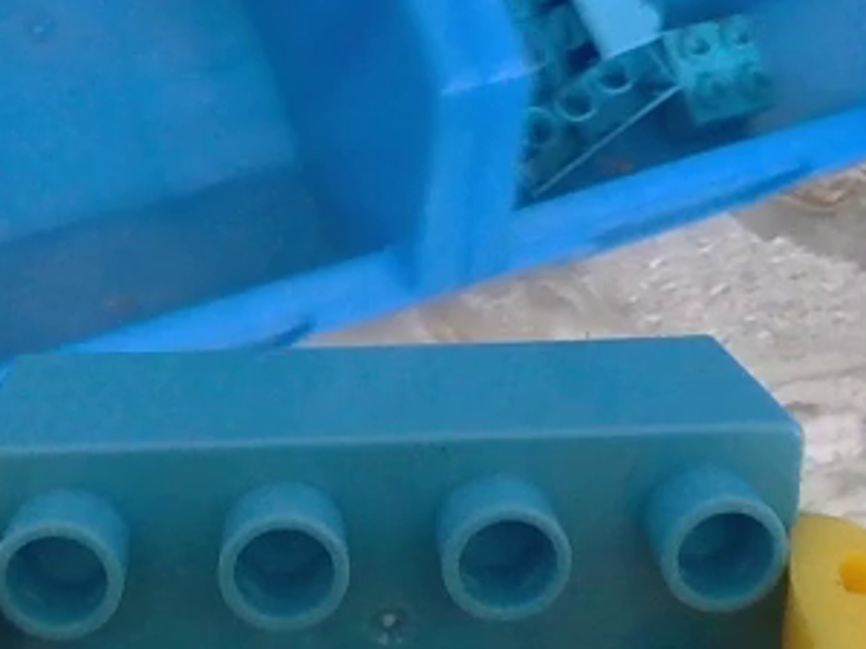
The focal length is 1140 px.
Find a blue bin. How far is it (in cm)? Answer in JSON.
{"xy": [90, 27], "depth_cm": 33.6}
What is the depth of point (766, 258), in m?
0.371
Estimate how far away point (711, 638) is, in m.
0.085
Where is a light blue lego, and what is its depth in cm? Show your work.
Location: (714, 56)
Endpoints: (699, 23), (738, 119)
Apparent size = √((738 − 699)² + (119 − 23)²) = 104 px
Real size ≈ 3.3 cm
Depth = focal length × real size ÷ apparent size = 1140 × 3.3 ÷ 104 = 36.2 cm
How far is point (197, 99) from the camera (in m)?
0.338
